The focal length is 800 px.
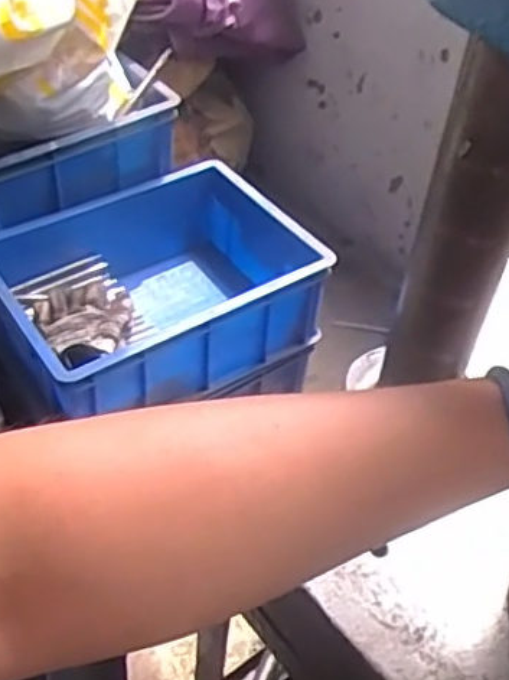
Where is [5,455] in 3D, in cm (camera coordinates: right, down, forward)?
(-9.9, 4.6, 31.4)

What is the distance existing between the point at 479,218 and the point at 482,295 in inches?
2.45

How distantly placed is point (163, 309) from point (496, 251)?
2.330 ft

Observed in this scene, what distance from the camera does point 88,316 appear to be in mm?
1036

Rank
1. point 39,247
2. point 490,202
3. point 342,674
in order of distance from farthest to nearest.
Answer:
point 39,247, point 342,674, point 490,202

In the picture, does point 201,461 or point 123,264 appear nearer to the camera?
point 201,461

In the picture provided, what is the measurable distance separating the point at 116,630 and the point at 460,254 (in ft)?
1.13

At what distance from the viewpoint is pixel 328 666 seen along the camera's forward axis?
585mm

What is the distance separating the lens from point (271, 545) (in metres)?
0.33

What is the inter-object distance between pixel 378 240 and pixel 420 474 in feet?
3.76

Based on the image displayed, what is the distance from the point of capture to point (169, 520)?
31.4cm

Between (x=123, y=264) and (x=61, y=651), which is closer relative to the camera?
(x=61, y=651)

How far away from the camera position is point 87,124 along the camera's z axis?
1070mm

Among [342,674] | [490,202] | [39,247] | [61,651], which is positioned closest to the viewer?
[61,651]

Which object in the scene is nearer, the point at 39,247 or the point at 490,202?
the point at 490,202

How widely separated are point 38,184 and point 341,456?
2.727 feet

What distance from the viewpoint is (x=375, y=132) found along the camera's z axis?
137.0cm

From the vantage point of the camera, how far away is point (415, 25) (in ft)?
3.99

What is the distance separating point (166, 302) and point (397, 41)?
21.31 inches

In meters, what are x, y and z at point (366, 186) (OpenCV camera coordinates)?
(0.198, -0.271, 1.435)

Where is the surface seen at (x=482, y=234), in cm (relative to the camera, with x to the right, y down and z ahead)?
(14.9, -6.9, 53.3)

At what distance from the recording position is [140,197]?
1.16 meters

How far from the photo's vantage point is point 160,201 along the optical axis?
117.9cm
